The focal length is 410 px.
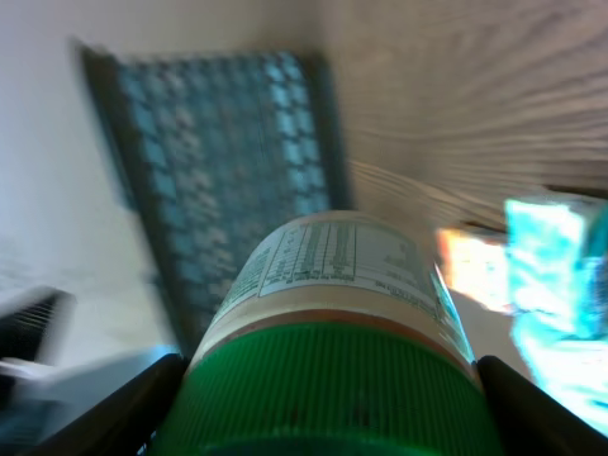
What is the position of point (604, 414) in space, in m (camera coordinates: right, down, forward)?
(0.164, 0.102, 0.210)

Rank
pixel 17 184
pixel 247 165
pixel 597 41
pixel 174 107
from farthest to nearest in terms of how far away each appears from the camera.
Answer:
pixel 17 184, pixel 247 165, pixel 174 107, pixel 597 41

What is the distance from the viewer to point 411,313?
3.21 inches

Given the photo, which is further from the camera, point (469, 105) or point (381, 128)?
point (381, 128)

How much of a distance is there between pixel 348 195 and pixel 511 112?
0.332 m

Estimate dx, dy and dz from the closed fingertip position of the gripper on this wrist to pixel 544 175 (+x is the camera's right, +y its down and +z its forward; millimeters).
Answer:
(140, -67, 145)

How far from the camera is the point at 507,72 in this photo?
0.806 feet

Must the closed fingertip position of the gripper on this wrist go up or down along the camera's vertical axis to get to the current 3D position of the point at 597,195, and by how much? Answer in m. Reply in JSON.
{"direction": "up", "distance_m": 0.052}

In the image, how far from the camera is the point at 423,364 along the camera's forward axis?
0.235ft

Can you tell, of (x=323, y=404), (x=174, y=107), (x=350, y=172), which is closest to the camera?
(x=323, y=404)

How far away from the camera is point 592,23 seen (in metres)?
0.186

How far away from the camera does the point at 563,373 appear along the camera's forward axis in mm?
231

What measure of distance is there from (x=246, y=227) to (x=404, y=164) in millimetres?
216

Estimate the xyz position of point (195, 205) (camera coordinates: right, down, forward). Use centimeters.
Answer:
(-12.5, -2.6, 49.0)

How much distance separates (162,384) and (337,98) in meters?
0.494

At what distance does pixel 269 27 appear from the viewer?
75.3 cm

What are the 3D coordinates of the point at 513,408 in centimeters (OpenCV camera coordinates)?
(3.7, 3.2, 7.0)

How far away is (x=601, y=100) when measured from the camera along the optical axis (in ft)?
0.632

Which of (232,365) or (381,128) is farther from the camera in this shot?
(381,128)

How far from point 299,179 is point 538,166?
1.093ft

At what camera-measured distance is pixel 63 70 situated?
0.741 meters

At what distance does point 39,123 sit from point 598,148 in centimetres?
83.0

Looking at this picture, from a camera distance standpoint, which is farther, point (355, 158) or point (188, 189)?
point (355, 158)

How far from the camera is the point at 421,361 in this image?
0.235 ft

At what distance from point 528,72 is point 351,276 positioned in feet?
0.694

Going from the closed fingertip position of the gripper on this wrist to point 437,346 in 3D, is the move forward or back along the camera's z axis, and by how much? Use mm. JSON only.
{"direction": "back", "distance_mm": 18}

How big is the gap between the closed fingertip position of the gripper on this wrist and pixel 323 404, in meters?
0.034
